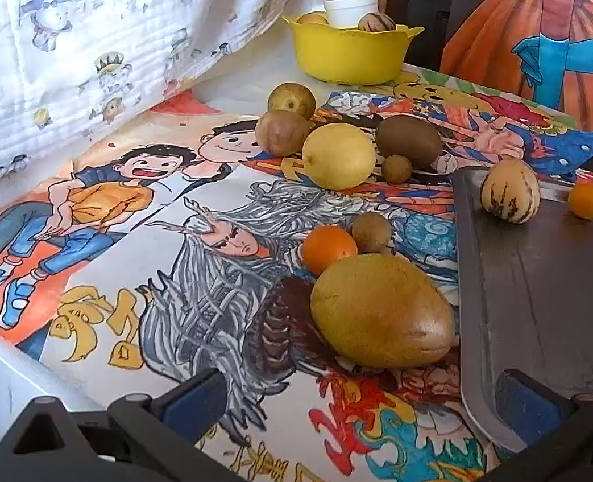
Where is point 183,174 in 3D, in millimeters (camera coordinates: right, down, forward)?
(-101, -59, 362)

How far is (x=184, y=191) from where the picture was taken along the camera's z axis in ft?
1.107

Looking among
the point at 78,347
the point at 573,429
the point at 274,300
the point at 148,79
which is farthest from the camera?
the point at 148,79

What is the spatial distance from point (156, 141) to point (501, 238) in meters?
0.344

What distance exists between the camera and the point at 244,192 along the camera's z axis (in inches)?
12.62

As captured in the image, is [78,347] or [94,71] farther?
[94,71]

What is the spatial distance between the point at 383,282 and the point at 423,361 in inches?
1.68

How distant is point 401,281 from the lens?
0.182 metres

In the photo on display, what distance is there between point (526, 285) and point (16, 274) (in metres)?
0.340

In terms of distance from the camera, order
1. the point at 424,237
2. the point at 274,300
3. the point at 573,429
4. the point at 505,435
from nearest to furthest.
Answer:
the point at 573,429 → the point at 505,435 → the point at 274,300 → the point at 424,237

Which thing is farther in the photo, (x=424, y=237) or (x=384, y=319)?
(x=424, y=237)

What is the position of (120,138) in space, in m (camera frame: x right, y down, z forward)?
(-0.185, -0.107, 0.403)

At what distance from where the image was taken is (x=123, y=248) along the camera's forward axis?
24.1cm

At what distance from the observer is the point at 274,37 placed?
0.627 metres

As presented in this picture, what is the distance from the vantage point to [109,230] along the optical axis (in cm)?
28.5

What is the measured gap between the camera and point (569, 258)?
277 mm

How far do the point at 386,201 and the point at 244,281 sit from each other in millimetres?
152

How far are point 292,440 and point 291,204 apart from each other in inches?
7.41

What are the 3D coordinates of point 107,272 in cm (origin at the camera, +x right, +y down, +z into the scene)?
(-10.8, 1.6, 22.1)

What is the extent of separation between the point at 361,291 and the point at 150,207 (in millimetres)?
201

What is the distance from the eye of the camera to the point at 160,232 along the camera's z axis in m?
0.259

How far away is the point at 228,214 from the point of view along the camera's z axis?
0.287 metres
